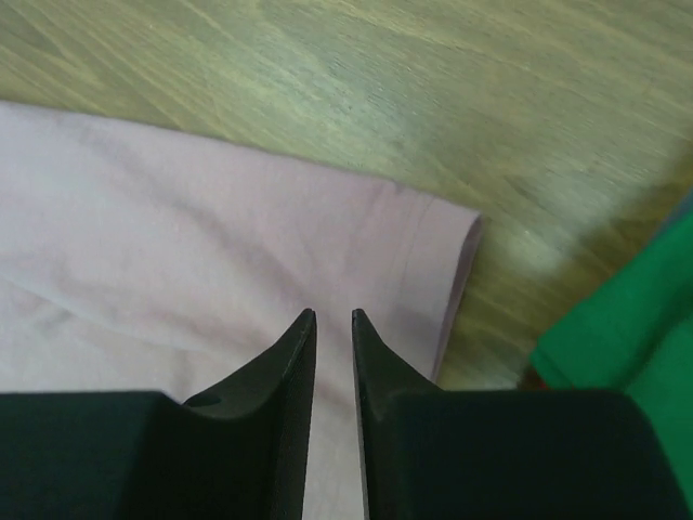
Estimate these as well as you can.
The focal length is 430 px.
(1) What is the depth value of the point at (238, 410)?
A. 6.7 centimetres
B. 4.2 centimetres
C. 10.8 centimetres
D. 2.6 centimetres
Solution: A
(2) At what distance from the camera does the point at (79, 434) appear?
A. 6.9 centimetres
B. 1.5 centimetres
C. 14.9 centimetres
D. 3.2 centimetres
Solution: D
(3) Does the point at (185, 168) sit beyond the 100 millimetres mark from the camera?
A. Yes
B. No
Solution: A
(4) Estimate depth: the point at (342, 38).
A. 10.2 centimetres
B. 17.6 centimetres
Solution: B
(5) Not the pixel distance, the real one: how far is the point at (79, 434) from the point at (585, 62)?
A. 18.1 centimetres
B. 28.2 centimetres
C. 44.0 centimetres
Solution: A
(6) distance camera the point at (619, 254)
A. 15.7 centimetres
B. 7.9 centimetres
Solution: A
